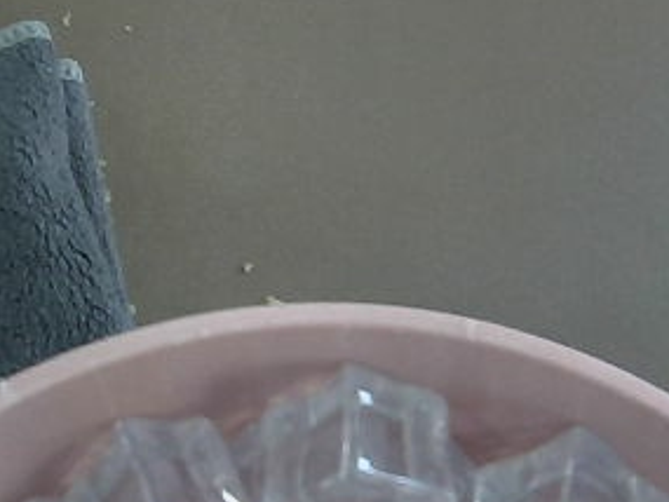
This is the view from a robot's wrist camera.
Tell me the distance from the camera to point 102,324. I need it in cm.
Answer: Estimated at 23 centimetres.
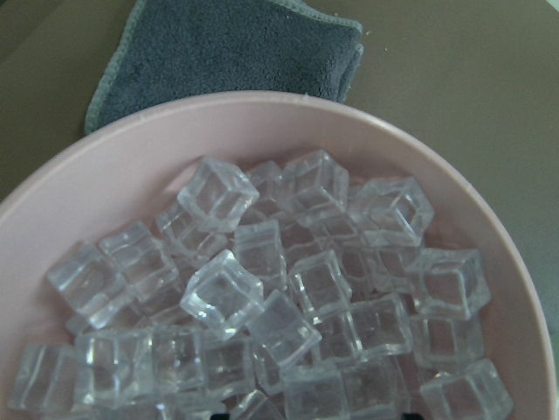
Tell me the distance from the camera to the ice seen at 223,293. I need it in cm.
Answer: Estimated at 17 centimetres.
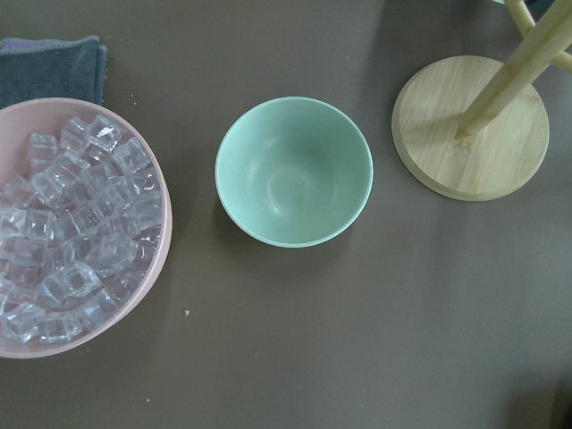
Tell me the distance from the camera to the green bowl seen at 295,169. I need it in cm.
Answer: Estimated at 40 centimetres.
